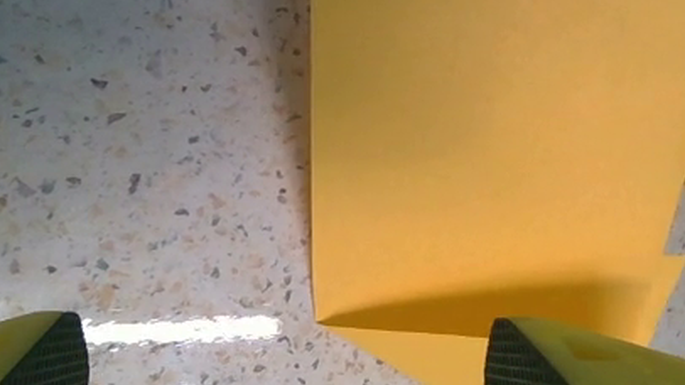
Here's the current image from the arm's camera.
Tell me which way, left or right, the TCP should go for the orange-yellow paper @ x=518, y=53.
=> Right
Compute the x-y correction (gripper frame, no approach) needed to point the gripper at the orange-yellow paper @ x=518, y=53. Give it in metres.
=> 0.048 m right, then 0.020 m up
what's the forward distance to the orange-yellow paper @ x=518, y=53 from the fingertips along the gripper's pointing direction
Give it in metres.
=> 0.059 m
